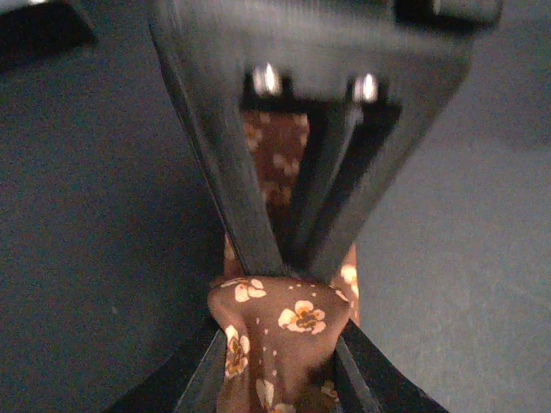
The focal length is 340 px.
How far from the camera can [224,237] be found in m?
0.13

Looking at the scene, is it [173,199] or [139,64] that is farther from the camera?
[139,64]

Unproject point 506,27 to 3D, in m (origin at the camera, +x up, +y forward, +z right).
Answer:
(0.118, 0.217, 0.150)

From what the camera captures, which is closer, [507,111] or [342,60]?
[342,60]

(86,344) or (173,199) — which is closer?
(86,344)

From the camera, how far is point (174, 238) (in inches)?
5.04

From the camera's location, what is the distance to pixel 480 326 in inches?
4.63

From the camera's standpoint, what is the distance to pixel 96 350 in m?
0.11

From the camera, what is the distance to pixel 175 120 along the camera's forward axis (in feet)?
0.52

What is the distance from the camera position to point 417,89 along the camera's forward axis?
7.2 centimetres

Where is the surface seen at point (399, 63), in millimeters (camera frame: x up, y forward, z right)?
(30, 68, 25)

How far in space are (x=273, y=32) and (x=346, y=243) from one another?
5.5 centimetres

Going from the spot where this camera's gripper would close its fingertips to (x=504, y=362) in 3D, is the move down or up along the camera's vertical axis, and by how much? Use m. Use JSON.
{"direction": "down", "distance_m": 0.019}

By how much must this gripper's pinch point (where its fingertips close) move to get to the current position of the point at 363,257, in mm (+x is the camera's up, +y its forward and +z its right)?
(15, 33, 33)

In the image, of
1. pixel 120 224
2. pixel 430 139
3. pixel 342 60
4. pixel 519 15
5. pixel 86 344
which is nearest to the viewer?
pixel 342 60

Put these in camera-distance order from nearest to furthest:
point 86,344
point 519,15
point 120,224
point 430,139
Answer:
1. point 86,344
2. point 120,224
3. point 430,139
4. point 519,15

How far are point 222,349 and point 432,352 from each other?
7.8cm

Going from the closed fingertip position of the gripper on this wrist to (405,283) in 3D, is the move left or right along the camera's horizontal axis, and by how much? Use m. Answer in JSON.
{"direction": "right", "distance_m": 0.047}

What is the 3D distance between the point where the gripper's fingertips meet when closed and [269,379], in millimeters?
26

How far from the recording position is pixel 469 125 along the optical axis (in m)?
0.17

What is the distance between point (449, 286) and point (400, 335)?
0.093 feet

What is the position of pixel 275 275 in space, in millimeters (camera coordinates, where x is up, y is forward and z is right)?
(-18, 90, 0)

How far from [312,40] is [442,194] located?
0.11 metres

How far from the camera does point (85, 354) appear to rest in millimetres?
106

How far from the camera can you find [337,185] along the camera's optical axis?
0.09 m

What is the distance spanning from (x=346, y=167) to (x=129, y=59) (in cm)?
14.8

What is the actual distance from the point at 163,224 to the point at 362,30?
0.323 feet
